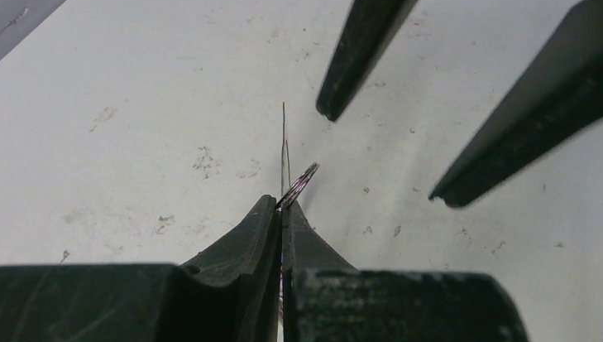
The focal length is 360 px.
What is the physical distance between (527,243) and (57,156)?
460mm

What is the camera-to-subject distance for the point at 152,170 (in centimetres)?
35.7

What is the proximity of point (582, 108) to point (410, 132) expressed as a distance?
27.2cm

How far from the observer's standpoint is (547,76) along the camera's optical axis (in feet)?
0.30

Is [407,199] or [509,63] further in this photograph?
[509,63]

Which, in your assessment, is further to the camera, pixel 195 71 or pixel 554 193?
pixel 195 71

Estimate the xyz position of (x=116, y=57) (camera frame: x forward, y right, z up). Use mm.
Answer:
(441, -234, 143)

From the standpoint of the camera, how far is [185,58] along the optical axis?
0.43 meters

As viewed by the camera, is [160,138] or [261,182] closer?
[261,182]

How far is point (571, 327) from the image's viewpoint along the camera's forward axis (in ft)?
0.86

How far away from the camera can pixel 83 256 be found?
0.32 metres

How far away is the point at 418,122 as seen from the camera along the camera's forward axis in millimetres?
352

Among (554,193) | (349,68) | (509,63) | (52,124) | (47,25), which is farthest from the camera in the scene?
(47,25)

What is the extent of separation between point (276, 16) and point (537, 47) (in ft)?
0.97

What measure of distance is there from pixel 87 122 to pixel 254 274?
404mm

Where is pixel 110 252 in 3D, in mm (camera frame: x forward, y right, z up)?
(321, -174, -74)

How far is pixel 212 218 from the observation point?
0.33m

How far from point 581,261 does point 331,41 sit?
1.038ft

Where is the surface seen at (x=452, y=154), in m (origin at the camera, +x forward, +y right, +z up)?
(0.333, 0.139, 0.015)

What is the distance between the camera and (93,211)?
342 mm

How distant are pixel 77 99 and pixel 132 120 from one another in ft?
0.28

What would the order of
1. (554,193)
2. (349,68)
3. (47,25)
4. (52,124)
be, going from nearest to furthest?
(349,68)
(554,193)
(52,124)
(47,25)

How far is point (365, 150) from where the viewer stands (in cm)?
34.4
